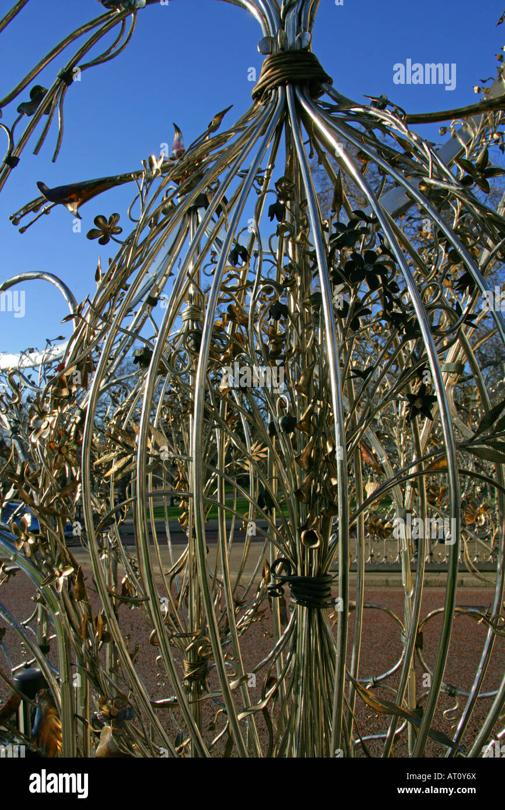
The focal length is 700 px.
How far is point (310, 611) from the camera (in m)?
1.61
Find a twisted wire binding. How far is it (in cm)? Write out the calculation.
Position in the image: (290, 73)
Opposite edges: (258, 79), (322, 68)
Span in the image = √((322 - 258)² + (79 - 68)²) = 65 px
True span ≈ 15.0 cm
Distance from the camera = focal length · true span / span in the image = 700 · 15.0 / 65 = 161.5 cm
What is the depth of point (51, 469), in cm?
168.6
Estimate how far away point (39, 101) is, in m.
1.63
